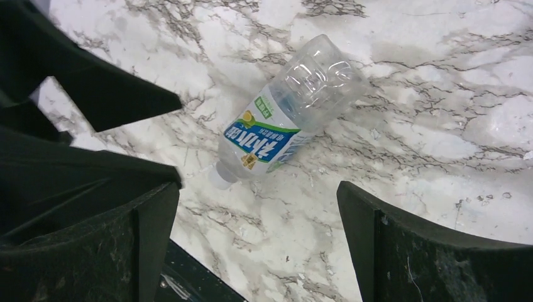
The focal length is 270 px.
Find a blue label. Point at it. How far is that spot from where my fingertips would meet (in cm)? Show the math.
Where the fingertips would meet: at (256, 186), depth ≈ 14.9 cm
Blue label: at (261, 138), depth ≈ 26.1 cm
Ahead = object depth − fingertip depth = 26.1 − 14.9 = 11.2 cm
Right of the fingertips ≈ 0.0 cm
Down from the fingertips ≈ -3.2 cm
Distance = √(ahead² + right² + down²) = √(11.2² + 0.0² + (-3.2)²) = 11.6 cm
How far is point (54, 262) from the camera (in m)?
0.06
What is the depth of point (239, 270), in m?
0.37
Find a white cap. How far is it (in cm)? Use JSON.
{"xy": [220, 184], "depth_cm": 35.3}
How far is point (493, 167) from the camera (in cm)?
23.7
